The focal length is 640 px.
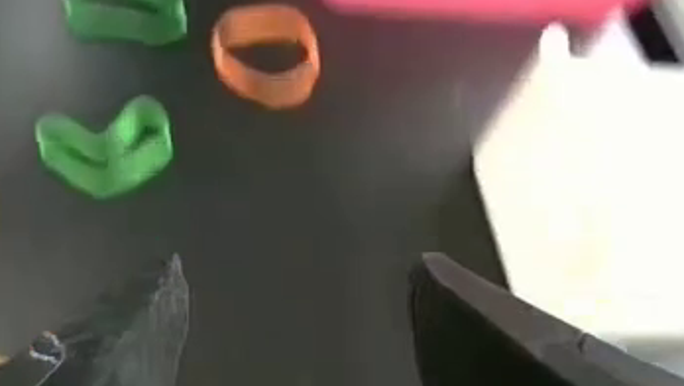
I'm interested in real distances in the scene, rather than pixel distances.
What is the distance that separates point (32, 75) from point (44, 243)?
95mm

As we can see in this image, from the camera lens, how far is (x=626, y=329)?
0.338m

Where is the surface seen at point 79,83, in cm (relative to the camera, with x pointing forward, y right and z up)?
(31.8, -13.8, 5.7)

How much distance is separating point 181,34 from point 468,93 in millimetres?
179

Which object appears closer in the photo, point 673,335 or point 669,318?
point 669,318

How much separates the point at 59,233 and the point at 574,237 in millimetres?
232

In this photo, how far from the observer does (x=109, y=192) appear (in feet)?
0.969

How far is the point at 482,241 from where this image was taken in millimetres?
358

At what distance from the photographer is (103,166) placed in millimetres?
300

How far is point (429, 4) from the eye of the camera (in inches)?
17.06

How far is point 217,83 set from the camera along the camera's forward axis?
0.348m

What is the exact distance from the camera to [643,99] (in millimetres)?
382

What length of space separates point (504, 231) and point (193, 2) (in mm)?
219

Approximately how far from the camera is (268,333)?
292 mm

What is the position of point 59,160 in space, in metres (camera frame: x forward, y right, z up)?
(0.293, -0.137, 0.016)

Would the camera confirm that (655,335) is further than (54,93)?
Yes

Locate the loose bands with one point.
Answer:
(113,140)

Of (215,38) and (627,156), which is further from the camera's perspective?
(627,156)
